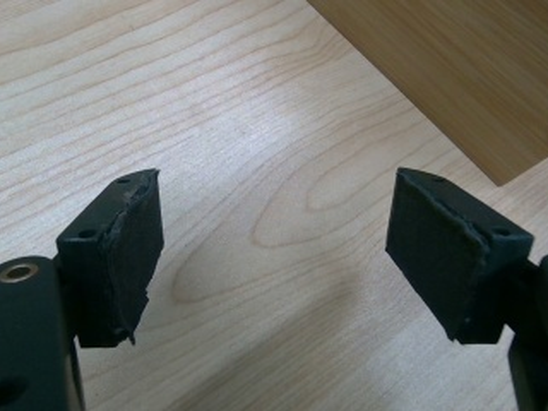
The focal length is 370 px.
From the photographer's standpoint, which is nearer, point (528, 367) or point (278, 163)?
point (528, 367)

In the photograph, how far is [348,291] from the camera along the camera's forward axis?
11.5 centimetres

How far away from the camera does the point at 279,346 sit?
10.7 cm

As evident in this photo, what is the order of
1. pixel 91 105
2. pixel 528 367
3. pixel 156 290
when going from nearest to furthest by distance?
pixel 528 367 → pixel 156 290 → pixel 91 105

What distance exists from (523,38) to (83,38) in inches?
5.84

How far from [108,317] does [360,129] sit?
0.351ft

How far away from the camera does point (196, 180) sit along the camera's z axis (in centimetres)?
12.4

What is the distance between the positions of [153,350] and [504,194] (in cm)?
12.8

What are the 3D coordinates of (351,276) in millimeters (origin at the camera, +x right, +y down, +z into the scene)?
(24, 22, 117)

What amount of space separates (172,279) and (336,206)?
0.06 metres

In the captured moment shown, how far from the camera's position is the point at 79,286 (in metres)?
0.07

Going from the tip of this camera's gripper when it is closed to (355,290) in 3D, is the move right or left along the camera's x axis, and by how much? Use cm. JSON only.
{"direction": "right", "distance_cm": 2.2}

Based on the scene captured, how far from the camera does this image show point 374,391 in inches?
4.16

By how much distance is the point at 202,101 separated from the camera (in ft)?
0.45

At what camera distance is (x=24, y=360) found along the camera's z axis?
0.152ft

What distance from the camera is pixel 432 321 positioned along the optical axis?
0.12 meters

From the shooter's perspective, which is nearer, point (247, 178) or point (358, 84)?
point (247, 178)

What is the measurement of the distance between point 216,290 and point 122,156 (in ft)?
0.18

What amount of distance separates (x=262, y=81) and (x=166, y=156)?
0.158 ft

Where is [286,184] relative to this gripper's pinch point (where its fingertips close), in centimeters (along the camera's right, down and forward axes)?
(0.1, -0.9, 1.5)

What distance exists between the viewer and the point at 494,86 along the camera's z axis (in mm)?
118

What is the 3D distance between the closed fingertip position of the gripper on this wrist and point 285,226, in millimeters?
10

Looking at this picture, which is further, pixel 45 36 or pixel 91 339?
pixel 45 36

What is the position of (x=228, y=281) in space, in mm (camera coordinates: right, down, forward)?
(-14, 23, 112)

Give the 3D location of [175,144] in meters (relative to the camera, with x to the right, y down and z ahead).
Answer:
(-0.034, -0.021, 0.128)

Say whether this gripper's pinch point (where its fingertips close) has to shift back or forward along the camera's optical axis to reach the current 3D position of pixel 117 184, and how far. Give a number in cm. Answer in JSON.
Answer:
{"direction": "back", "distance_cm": 2.6}

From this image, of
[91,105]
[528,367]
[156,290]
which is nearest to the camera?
[528,367]
